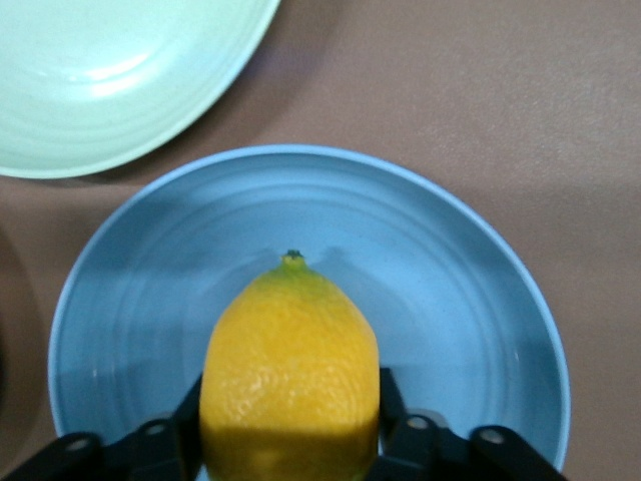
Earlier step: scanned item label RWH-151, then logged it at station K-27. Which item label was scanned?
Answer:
RWH-151
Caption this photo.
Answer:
Robot gripper holding a lemon over a plate
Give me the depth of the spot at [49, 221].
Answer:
0.169 m
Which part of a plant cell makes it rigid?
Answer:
The cell wall
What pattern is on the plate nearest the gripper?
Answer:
It has faint concentric rings.
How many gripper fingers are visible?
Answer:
Two gripper fingers are visible.
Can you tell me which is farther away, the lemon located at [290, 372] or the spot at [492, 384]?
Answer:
the spot at [492, 384]
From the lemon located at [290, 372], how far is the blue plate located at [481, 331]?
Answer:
0.078 m
